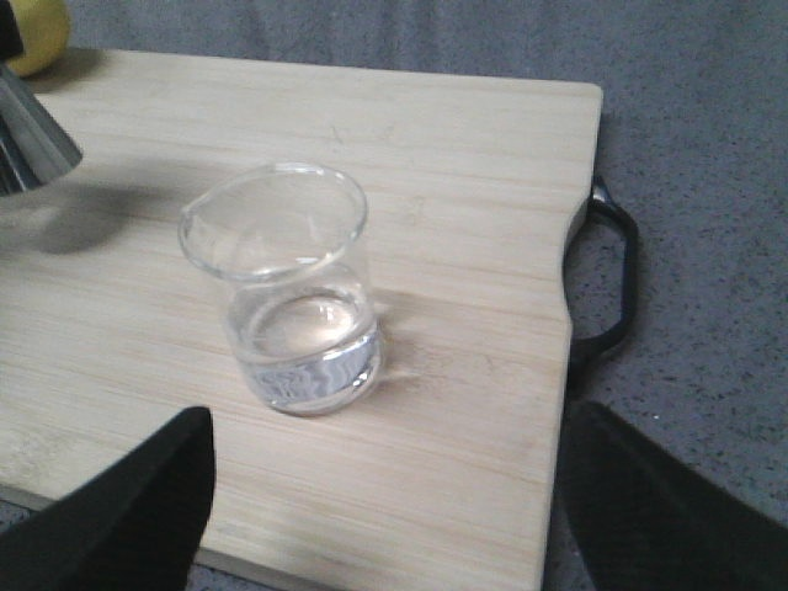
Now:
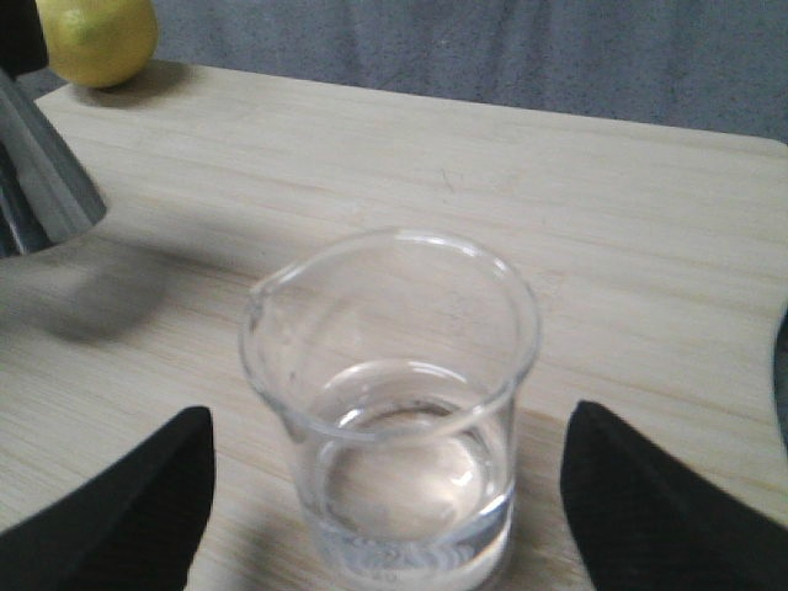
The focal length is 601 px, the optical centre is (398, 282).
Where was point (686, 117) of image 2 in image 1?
[535, 70]
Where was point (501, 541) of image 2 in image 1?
[374, 368]
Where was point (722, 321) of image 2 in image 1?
[533, 220]
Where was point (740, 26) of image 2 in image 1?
out of view
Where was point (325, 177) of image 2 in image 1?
[236, 141]
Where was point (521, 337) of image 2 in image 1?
[392, 245]
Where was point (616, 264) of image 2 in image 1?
[463, 187]
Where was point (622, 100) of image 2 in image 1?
[485, 58]
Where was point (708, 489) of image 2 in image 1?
on the gripper
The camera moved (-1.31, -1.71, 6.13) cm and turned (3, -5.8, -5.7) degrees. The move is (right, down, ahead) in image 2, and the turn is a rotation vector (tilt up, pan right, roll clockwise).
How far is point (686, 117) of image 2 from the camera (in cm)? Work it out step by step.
Match in image 1: (535, 70)
Lens distortion: small
With the camera's turn undone = (535, 70) rotated by (-3, 5.8, 5.7) degrees = (617, 117)
Shift in x = 617 - 686 = -69 px
Pixels from centre = 617 - 398 = 219 px
Depth = (focal length * move right - pixels from centre * move ahead) / shift = (601 * (-1.31) - 219 * 6.13) / (-69) = (-787.31 - 1342.47) / (-69) = -2129.78 / (-69) = 30.9 cm
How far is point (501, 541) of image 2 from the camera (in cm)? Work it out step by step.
Match in image 1: (374, 368)
Lens distortion: small
With the camera's turn undone = (374, 368) rotated by (-3, 5.8, 5.7) degrees = (425, 401)
Shift in y = 401 - 541 = -140 px
Pixels from centre = 401 - 282 = 119 px
Depth = (focal length * move down - pixels from centre * move ahead) / shift = (601 * (-1.71) - 119 * 6.13) / (-140) = (-1027.71 - 729.47) / (-140) = -1757.18 / (-140) = 12.6 cm
